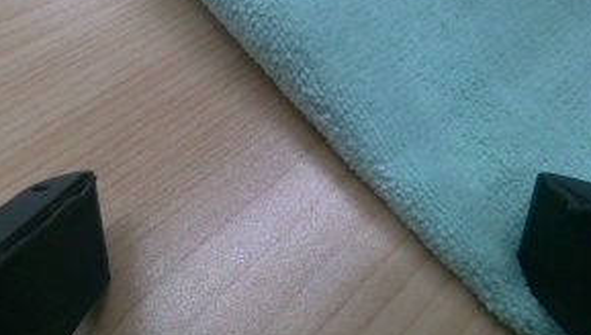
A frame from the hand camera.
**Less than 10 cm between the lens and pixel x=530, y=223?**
Yep.

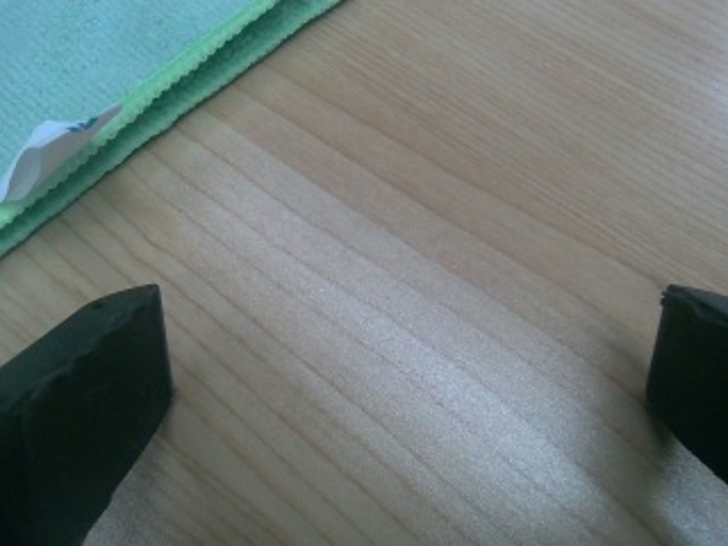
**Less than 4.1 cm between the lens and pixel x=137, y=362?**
Nope.

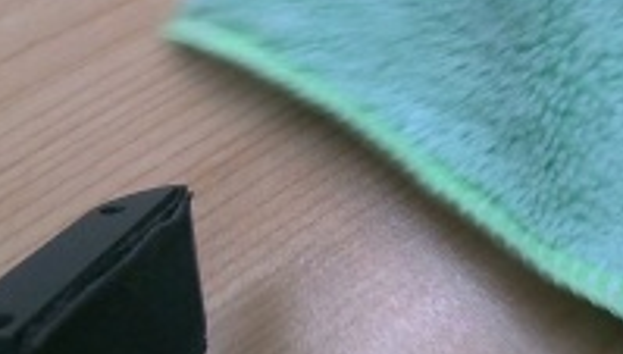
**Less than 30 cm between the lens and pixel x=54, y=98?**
Yep.

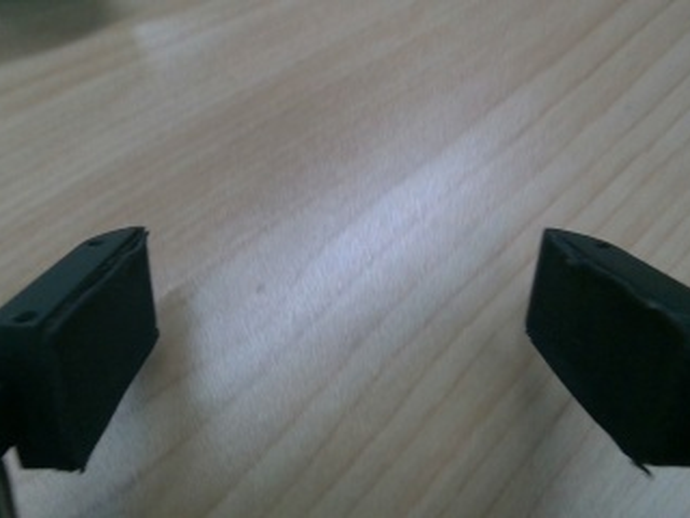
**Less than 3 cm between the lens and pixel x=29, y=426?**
Nope.

